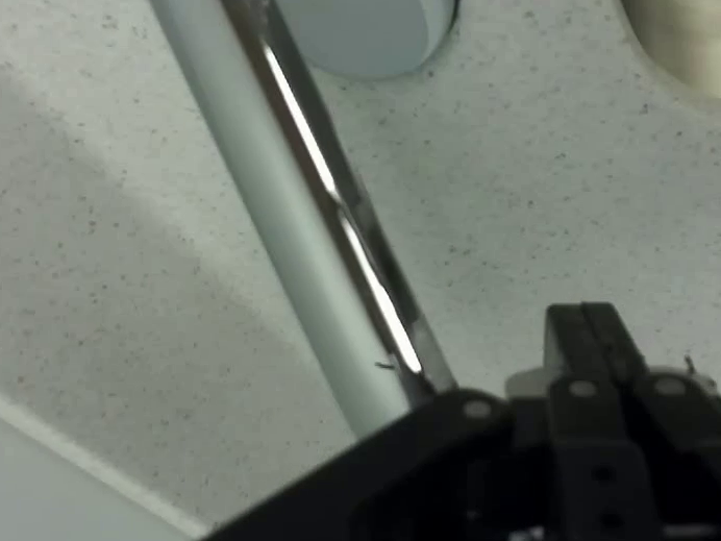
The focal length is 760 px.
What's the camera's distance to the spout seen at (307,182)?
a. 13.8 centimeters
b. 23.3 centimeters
a. 13.8 centimeters
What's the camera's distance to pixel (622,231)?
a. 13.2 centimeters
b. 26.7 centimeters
b. 26.7 centimeters
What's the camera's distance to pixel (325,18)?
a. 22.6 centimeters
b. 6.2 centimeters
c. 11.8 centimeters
a. 22.6 centimeters
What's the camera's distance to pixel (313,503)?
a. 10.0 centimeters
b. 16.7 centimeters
a. 10.0 centimeters
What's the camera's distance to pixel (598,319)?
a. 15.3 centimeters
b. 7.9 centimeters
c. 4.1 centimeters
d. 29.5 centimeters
a. 15.3 centimeters
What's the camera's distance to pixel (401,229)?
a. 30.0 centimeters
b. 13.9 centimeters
a. 30.0 centimeters
